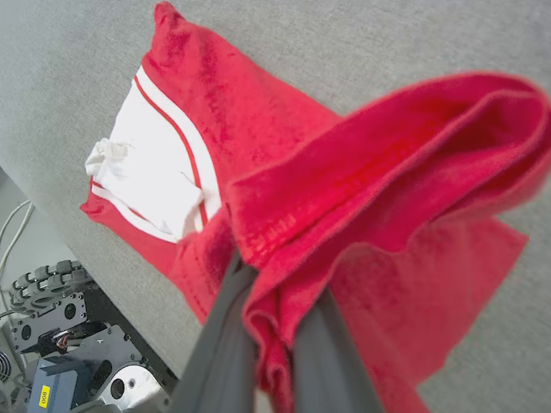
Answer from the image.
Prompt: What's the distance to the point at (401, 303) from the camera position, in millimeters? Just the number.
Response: 179

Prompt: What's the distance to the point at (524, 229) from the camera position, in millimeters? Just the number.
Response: 165

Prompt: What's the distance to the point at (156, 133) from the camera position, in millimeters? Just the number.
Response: 240

